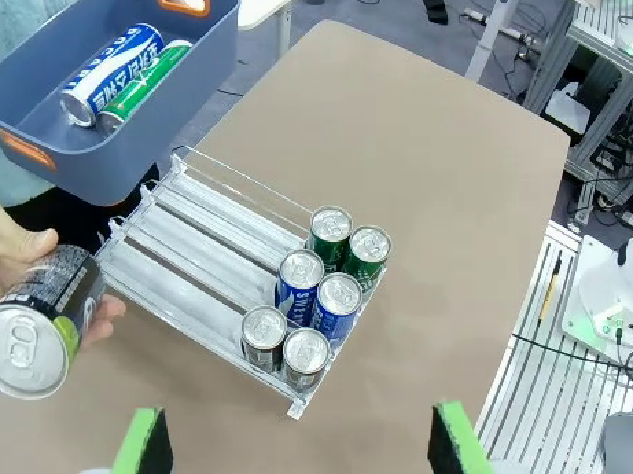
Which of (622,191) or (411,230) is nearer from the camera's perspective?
(411,230)

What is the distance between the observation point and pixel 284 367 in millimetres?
553

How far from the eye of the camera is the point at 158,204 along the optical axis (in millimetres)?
745

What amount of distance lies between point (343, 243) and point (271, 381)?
20.1cm

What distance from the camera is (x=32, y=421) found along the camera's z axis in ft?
1.837

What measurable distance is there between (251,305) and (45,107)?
375mm

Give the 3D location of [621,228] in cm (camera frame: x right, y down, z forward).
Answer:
(143.0, -5.4, 202.1)

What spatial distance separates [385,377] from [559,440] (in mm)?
392

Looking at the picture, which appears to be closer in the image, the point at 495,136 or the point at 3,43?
the point at 3,43

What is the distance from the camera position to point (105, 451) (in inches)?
21.94

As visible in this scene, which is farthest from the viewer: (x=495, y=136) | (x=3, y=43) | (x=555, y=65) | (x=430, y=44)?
(x=430, y=44)

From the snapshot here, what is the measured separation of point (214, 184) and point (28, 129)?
13.39 inches

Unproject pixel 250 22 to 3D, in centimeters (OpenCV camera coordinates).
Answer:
(-14.1, -47.0, 100.9)

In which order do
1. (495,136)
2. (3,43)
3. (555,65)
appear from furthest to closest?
(555,65) → (495,136) → (3,43)

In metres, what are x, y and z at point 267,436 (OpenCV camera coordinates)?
(-0.062, 0.254, 0.595)

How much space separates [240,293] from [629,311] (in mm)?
714

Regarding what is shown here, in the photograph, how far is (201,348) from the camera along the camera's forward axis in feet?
2.114

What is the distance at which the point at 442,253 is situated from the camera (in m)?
0.759

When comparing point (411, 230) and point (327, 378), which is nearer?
point (327, 378)

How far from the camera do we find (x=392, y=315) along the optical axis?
2.290 ft

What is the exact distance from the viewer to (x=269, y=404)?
2.023 ft

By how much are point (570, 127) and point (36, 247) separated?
83.93 inches

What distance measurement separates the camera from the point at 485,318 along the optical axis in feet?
2.337
